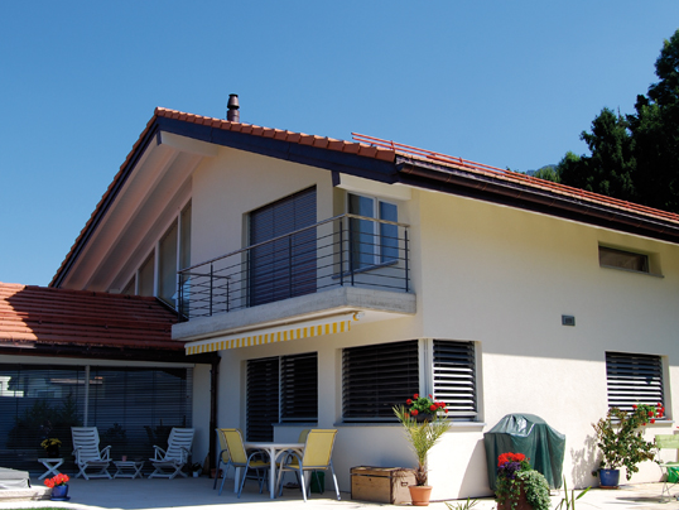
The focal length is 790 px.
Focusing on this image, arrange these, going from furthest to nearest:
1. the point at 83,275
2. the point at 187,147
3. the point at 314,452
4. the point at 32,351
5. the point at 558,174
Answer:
the point at 558,174 → the point at 83,275 → the point at 187,147 → the point at 32,351 → the point at 314,452

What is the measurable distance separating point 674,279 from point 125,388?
13467mm

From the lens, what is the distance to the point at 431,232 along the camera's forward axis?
574 inches

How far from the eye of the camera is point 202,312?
781 inches

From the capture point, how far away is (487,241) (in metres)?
15.4

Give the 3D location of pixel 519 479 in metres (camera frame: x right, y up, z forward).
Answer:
(2.17, -2.71, 9.65)

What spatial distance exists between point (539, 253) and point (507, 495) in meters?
7.45

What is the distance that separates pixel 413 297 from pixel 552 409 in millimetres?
3884

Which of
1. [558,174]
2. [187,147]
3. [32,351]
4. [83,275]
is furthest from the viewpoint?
[558,174]

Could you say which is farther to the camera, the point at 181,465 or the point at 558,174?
the point at 558,174

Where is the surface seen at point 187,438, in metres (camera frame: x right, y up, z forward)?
(-3.71, -4.48, 19.13)

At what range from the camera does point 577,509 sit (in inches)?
479

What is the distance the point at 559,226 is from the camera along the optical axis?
1678 centimetres

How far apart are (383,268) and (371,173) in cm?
267

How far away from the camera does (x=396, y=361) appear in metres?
15.0

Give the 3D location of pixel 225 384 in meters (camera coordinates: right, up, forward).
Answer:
(-2.83, -3.20, 19.47)

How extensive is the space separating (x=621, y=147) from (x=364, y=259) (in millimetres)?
26393

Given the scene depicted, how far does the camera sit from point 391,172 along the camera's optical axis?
41.5 ft

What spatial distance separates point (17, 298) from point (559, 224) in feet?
42.5

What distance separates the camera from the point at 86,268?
26067mm

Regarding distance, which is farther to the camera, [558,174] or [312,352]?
[558,174]

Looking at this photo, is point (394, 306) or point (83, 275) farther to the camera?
point (83, 275)

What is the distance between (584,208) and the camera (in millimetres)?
15316
